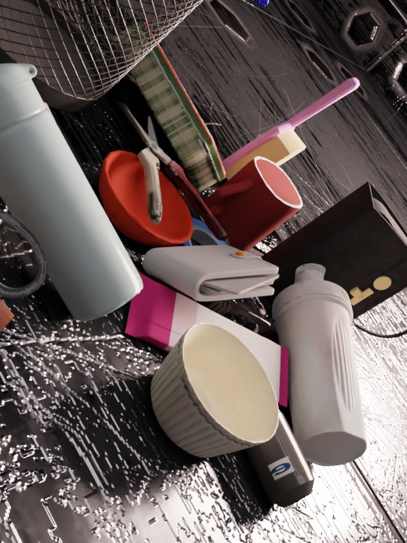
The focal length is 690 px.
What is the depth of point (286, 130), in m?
0.925
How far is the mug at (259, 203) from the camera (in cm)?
86.2
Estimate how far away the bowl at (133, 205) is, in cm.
73.4
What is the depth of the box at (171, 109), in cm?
87.9
